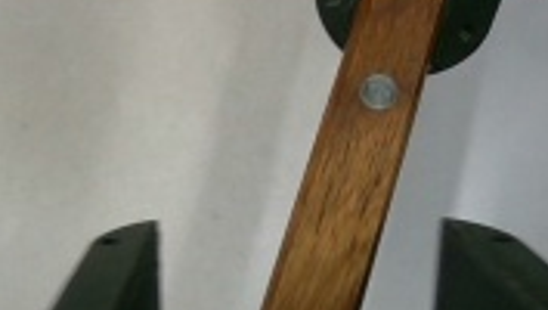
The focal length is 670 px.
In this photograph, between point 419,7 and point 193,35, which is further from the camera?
point 193,35

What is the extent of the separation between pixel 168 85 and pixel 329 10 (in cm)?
6.4

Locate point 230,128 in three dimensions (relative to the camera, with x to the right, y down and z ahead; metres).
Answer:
(-0.011, -0.006, 0.171)

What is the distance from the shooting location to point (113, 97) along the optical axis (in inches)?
6.89

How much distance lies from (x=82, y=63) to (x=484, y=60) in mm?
101

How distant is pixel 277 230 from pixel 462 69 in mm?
60

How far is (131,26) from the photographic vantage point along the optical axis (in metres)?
0.18

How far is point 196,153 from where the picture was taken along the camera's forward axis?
0.561 ft

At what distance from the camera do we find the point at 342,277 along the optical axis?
0.346 ft

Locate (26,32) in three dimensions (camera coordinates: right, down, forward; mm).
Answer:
(-66, -32, 179)

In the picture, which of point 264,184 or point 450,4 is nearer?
point 450,4

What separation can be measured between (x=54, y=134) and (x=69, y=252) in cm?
3.1

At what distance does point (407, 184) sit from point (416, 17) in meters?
0.06

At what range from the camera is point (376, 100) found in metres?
0.11

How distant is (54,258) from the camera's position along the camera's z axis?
0.17 metres

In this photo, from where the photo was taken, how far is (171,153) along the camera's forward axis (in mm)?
172

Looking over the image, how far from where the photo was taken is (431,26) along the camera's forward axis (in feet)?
0.36

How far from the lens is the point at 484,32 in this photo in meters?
0.12

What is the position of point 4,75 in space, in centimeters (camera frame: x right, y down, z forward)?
(-7.2, -2.1, 17.8)

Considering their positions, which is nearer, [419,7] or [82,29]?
[419,7]

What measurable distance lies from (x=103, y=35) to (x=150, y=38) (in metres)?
0.01
